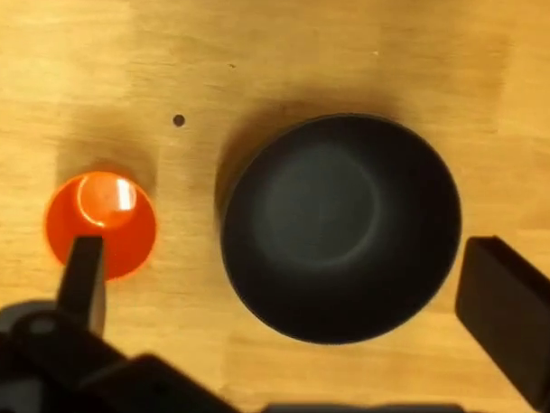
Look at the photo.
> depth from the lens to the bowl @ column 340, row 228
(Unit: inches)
around 21.4 inches
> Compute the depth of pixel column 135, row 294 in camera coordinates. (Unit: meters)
around 0.536 meters
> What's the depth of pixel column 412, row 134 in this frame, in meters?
around 0.470 meters
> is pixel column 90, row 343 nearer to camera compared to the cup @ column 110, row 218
yes
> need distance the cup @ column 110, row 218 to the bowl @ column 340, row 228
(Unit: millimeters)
around 183 millimeters
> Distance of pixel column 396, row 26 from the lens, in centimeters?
around 51.6 centimeters
